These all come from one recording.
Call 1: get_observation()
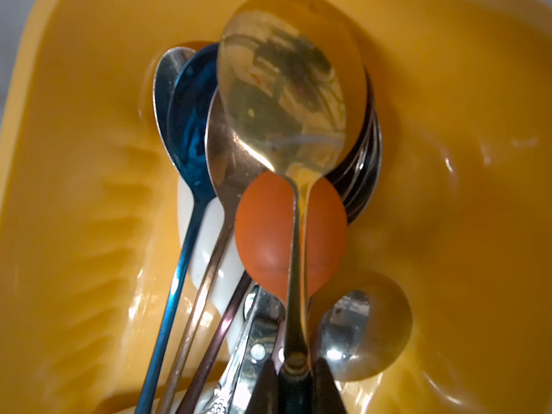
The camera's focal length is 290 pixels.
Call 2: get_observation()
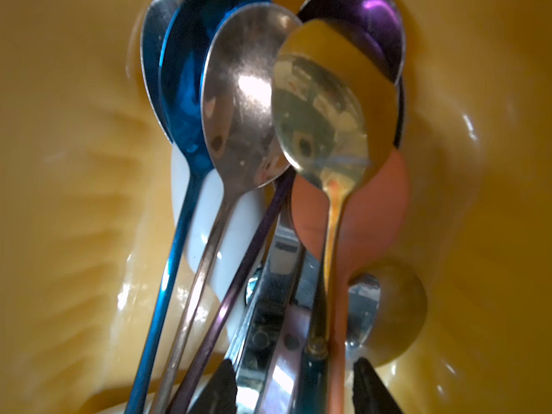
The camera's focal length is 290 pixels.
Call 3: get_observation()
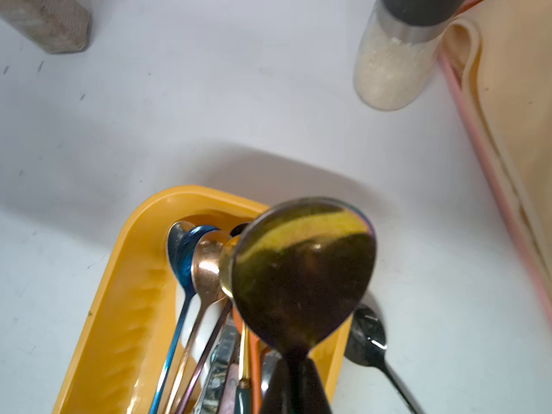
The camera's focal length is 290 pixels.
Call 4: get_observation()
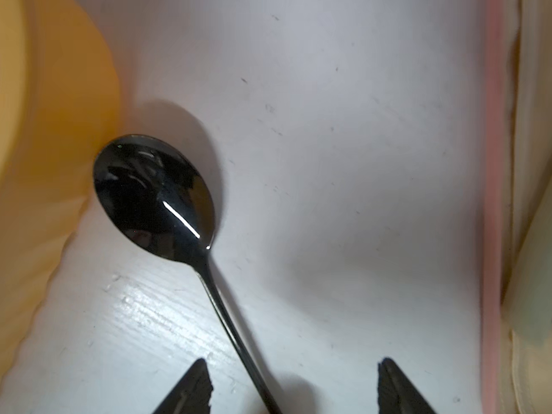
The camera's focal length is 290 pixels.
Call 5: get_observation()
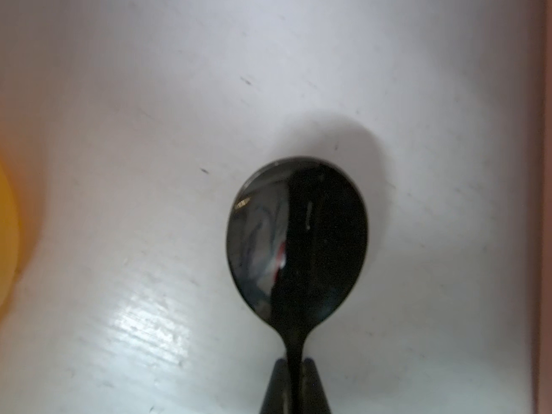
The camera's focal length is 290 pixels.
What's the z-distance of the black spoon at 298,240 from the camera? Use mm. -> 79 mm
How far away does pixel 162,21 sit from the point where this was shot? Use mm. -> 76 mm
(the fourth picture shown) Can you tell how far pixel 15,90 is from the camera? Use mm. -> 63 mm
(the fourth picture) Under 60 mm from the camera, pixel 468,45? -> no
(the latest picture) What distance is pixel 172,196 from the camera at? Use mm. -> 83 mm
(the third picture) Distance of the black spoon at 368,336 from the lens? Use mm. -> 223 mm
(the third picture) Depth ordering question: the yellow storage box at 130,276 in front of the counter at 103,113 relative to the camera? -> yes
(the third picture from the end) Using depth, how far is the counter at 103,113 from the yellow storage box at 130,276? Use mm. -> 170 mm
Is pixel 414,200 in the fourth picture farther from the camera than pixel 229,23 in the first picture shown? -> yes
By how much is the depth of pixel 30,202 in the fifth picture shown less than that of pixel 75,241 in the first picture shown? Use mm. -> 28 mm
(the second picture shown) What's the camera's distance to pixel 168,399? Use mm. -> 123 mm
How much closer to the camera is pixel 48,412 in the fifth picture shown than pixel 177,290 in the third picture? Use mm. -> 155 mm
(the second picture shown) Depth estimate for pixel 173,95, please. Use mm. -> 97 mm
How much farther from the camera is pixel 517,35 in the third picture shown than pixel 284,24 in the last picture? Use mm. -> 164 mm
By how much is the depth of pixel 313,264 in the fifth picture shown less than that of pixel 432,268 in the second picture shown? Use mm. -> 39 mm
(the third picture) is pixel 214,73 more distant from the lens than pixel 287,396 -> yes
